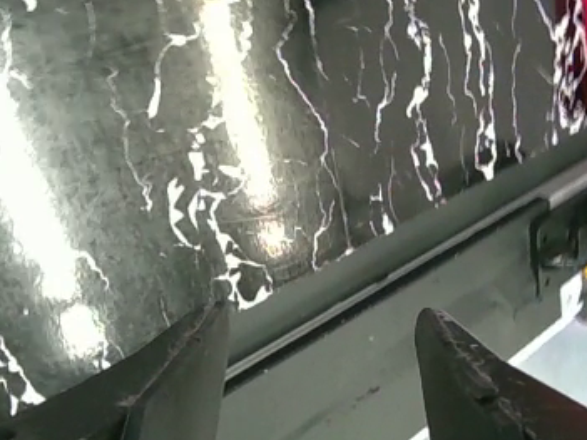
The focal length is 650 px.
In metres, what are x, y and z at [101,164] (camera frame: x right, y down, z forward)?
(-0.088, -0.025, 0.305)

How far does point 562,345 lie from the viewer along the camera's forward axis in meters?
0.586

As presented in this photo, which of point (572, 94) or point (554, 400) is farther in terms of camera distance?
point (572, 94)

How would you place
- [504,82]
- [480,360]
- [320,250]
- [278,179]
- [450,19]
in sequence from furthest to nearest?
[504,82] → [450,19] → [320,250] → [278,179] → [480,360]

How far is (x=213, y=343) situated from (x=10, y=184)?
0.191 m

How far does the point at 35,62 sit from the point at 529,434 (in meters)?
0.263

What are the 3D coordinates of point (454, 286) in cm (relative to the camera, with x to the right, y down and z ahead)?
(11.8, 4.9, 47.4)

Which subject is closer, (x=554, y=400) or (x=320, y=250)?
(x=554, y=400)

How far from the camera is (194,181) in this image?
335mm

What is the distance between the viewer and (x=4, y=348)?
0.295 m

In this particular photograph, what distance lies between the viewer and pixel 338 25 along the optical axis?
14.55 inches

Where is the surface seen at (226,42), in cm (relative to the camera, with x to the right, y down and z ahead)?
(-3.3, -8.9, 33.1)

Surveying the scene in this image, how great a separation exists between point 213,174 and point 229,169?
1.0 cm

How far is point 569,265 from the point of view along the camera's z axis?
1.794 feet

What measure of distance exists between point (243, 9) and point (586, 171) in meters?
0.367

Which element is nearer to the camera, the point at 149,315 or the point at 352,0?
the point at 149,315

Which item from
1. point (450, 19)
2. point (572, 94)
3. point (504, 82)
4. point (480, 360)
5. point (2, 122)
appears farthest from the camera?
point (572, 94)

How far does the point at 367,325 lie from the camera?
0.428 m

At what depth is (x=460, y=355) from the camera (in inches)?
4.27

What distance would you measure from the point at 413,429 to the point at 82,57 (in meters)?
0.343

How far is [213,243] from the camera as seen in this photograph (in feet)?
1.143

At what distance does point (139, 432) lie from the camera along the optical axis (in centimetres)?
8.1

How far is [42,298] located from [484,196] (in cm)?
32.1
